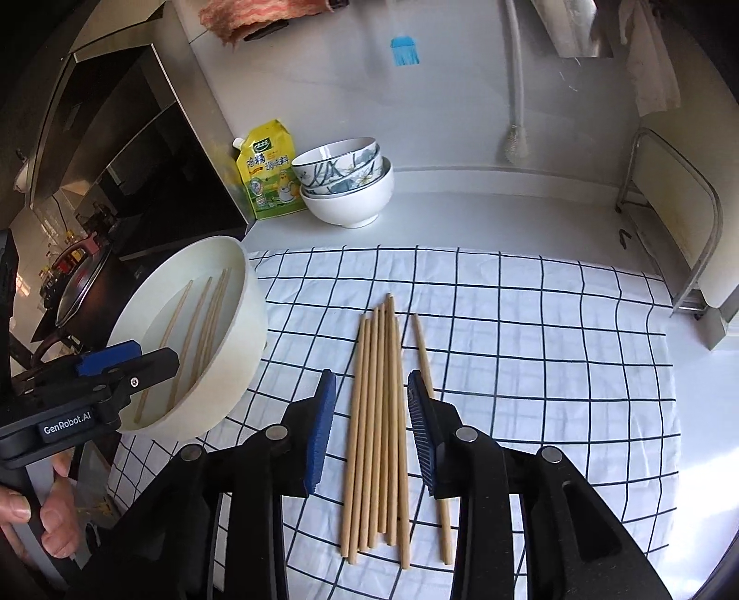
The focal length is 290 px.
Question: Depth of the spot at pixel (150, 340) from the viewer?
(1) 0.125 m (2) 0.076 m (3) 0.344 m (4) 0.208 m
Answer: (3) 0.344 m

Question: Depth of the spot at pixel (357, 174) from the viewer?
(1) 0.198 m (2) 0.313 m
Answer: (2) 0.313 m

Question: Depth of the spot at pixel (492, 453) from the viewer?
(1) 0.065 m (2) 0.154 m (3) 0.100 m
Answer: (1) 0.065 m

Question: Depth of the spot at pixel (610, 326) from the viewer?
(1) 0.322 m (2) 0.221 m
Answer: (2) 0.221 m

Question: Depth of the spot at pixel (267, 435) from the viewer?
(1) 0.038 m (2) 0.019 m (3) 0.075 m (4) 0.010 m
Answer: (3) 0.075 m

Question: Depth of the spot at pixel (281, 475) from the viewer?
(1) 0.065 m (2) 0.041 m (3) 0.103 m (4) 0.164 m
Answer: (1) 0.065 m

